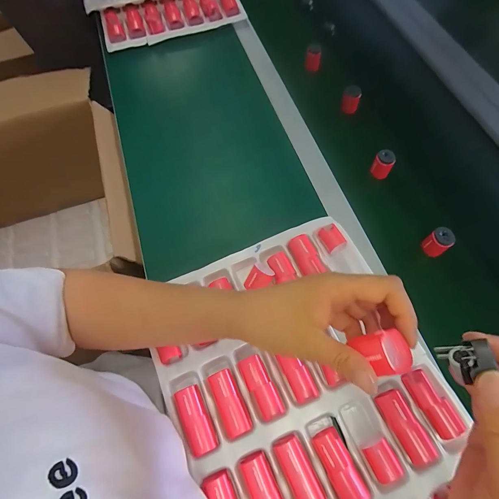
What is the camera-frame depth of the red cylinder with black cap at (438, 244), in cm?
45.3
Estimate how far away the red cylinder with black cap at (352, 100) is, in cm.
57.3
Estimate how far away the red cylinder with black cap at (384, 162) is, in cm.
52.1
